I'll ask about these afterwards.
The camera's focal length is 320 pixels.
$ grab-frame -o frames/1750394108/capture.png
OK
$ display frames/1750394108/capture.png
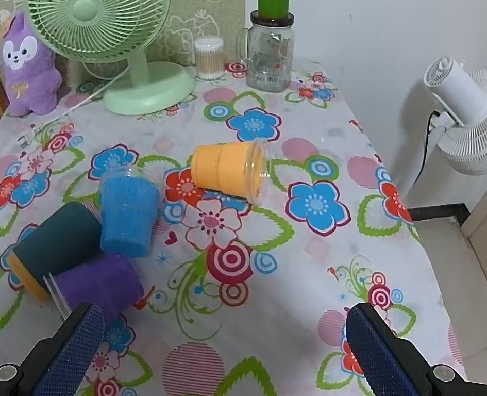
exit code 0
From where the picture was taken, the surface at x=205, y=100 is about 53.8cm away.
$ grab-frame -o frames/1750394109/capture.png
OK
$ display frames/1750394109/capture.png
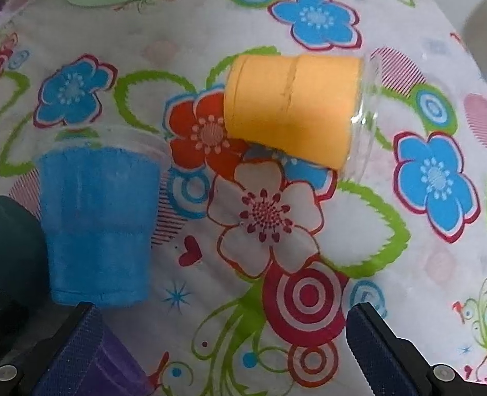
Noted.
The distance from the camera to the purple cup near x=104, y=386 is 10.9cm.
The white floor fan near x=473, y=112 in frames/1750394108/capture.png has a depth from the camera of 56.3cm.
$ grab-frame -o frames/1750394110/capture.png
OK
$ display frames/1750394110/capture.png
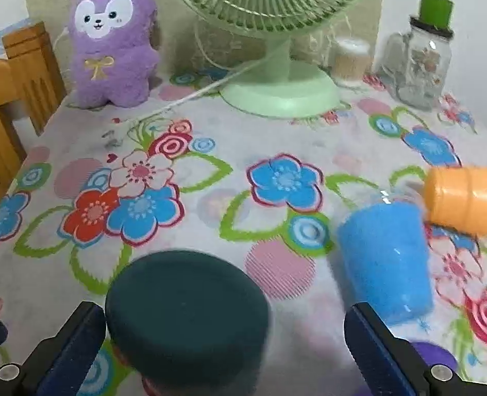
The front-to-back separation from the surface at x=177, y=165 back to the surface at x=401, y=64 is 9.0cm.
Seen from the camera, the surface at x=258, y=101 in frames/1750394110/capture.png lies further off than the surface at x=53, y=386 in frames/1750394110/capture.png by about 33.8cm.
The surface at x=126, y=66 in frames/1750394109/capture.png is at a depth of 23.1cm.
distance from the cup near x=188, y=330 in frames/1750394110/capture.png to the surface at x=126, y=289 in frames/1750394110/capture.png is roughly 2.9cm
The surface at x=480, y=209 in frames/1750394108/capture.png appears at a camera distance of 111.5cm.
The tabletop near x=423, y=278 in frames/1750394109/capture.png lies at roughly 17.7cm from the camera.
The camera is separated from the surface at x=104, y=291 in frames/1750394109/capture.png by 12.8cm.
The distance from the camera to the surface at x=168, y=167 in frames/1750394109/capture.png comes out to 19.9cm.
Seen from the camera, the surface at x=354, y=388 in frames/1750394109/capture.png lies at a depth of 15.4cm.
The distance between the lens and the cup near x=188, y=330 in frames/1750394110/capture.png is 9.9cm.
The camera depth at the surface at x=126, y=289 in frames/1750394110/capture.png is 10.9cm.
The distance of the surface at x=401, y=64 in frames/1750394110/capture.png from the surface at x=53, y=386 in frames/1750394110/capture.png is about 53.5cm.
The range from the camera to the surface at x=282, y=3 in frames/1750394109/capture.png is 26.1cm.
